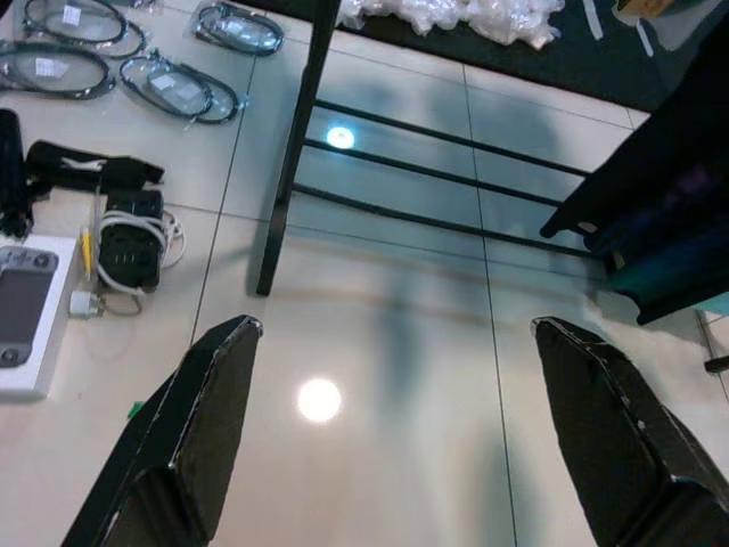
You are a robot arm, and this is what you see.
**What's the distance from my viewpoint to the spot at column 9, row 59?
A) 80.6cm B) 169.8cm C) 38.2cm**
A

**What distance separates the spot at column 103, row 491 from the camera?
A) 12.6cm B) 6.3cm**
B

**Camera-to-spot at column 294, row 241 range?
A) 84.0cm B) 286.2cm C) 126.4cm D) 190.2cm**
A

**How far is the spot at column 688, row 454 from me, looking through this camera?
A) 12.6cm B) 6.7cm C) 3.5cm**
B

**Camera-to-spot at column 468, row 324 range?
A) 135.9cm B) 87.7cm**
B

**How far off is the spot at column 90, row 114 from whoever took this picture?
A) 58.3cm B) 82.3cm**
B

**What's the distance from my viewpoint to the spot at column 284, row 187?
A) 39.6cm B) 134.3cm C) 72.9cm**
C

